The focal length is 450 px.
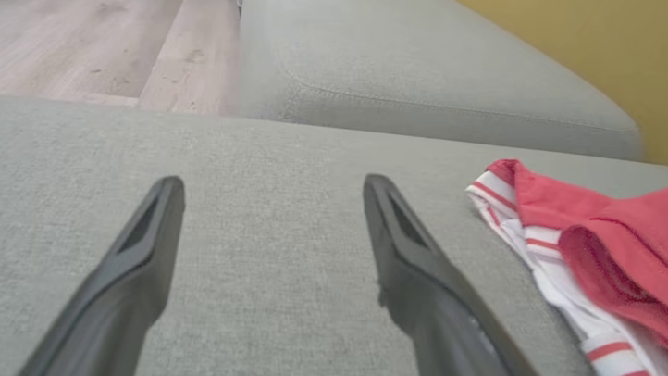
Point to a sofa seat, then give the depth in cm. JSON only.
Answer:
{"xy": [401, 52], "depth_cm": 64.9}

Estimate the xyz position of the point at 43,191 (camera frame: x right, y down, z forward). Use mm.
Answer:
(-157, 2, 226)

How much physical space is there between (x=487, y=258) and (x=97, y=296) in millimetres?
224

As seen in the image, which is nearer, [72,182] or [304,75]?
[72,182]

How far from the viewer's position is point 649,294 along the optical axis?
211 mm

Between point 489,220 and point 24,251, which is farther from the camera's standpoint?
point 489,220

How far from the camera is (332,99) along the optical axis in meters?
0.555

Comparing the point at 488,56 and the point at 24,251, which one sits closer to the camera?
the point at 24,251

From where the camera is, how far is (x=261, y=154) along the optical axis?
31.3 cm

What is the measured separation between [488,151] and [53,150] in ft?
1.124

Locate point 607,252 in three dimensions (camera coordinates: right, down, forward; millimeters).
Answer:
(126, 29, 229)

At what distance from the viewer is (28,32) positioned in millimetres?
1283

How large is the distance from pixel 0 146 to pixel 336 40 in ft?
1.595

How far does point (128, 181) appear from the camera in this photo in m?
0.248

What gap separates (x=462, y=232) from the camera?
0.274m

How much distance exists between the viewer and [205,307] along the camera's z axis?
19.0 cm

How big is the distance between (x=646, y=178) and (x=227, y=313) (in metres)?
0.400

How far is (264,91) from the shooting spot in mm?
599
